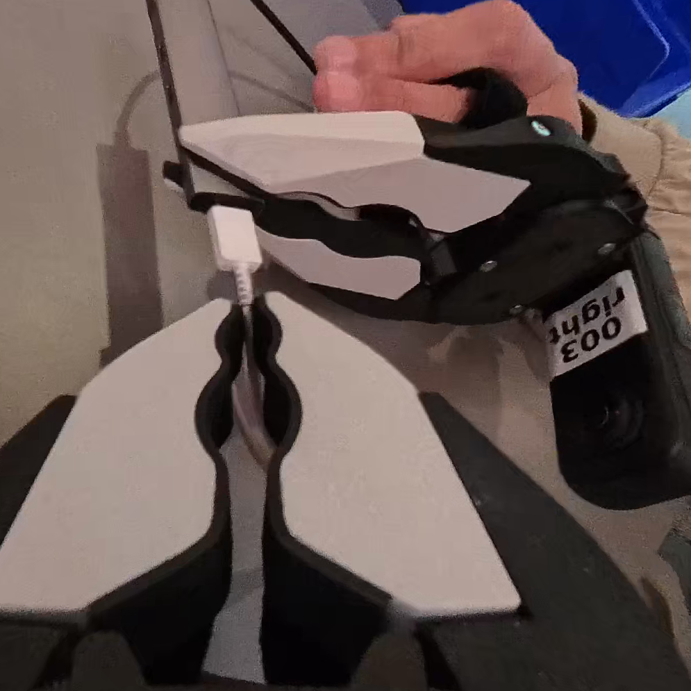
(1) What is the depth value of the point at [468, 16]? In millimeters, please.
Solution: ~174mm
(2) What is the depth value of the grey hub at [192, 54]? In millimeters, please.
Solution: ~169mm
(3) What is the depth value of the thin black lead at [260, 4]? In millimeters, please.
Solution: ~296mm
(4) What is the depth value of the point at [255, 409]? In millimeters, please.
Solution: ~217mm
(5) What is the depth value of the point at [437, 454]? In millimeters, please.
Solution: ~86mm
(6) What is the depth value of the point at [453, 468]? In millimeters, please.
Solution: ~84mm
